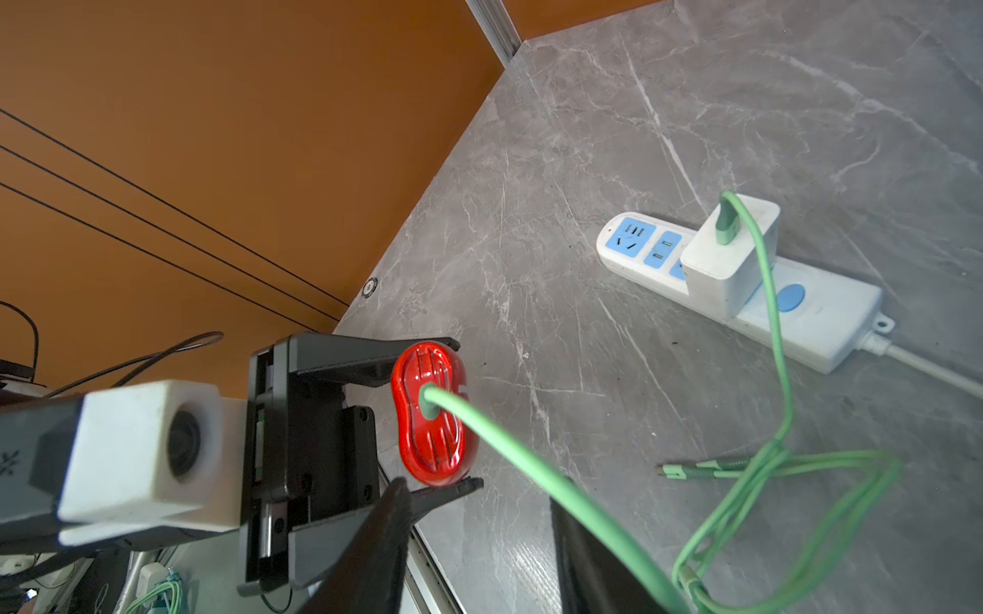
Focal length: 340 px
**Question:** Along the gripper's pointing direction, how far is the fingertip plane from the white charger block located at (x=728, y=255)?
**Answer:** The white charger block located at (x=728, y=255): 5.3 inches.

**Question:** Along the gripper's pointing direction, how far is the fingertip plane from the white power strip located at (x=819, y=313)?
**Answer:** The white power strip located at (x=819, y=313): 4.9 inches.

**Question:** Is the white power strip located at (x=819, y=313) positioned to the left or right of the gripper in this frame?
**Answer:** Pretty sure it's right.

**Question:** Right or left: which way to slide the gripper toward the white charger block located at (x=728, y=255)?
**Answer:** right

